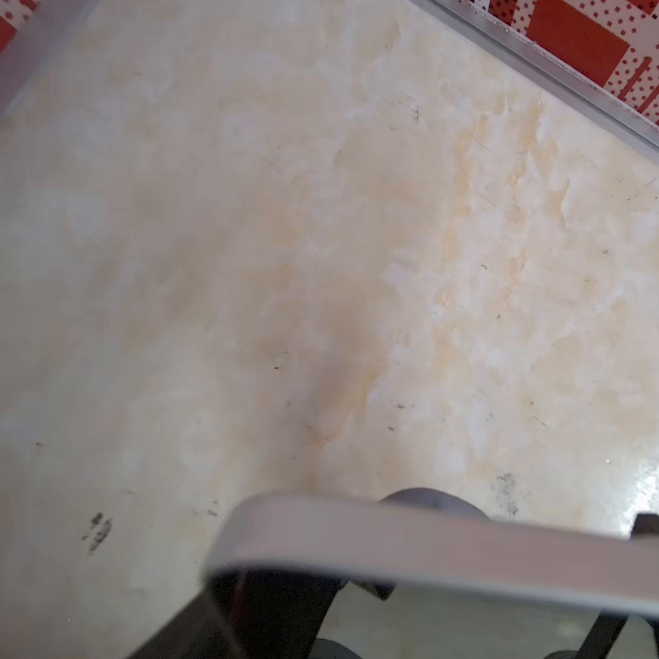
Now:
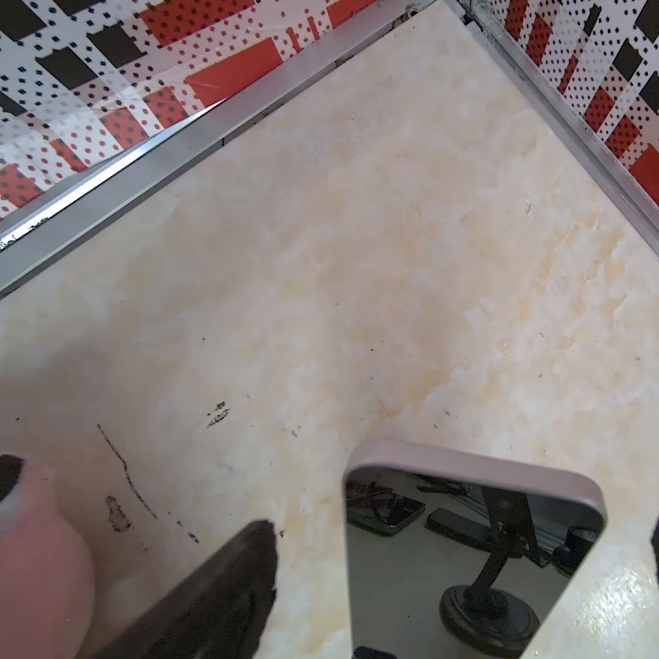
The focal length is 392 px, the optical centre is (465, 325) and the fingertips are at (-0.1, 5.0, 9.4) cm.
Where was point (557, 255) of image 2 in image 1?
[471, 162]
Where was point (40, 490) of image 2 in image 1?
out of view
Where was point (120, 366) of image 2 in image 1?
out of view
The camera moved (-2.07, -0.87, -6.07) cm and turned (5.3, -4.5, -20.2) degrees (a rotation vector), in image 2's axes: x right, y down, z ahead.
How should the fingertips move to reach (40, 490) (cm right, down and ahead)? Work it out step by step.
In image 1: out of view, so can't triangulate
Depth ~ 18.9 cm
Right of the camera ~ -20.6 cm
Down from the camera ~ 7.5 cm
Offset = (right, down, depth) - fingertips = (-20.6, 7.5, 18.9) - (-0.1, 5.0, 9.4) = (-20.5, 2.5, 9.5) cm
Between the fingers? no
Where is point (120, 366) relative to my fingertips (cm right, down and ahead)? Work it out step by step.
In image 1: out of view, so can't triangulate
Depth ~ 24.6 cm
Right of the camera ~ -21.8 cm
Down from the camera ~ 2.4 cm
Offset = (right, down, depth) - fingertips = (-21.8, 2.4, 24.6) - (-0.1, 5.0, 9.4) = (-21.7, -2.6, 15.2) cm
Between the fingers? no
